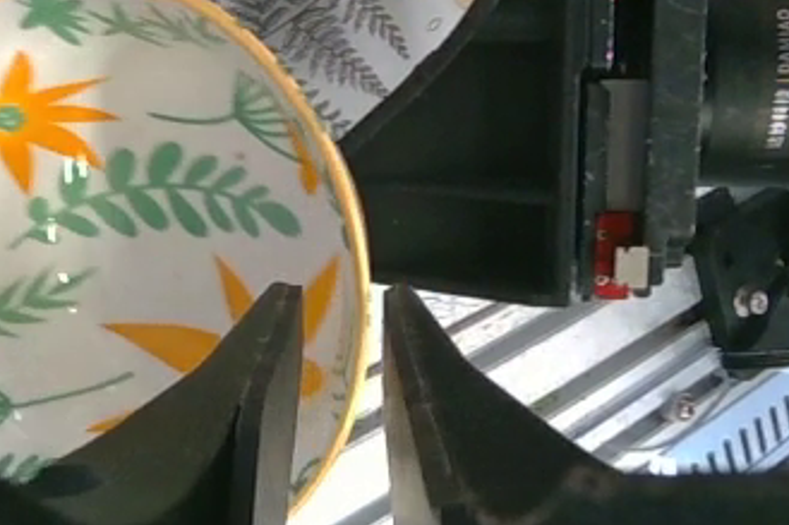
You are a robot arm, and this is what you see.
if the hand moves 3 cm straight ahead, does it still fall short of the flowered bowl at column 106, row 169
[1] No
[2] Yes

[2]

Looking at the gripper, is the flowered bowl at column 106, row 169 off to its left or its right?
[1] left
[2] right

[1]

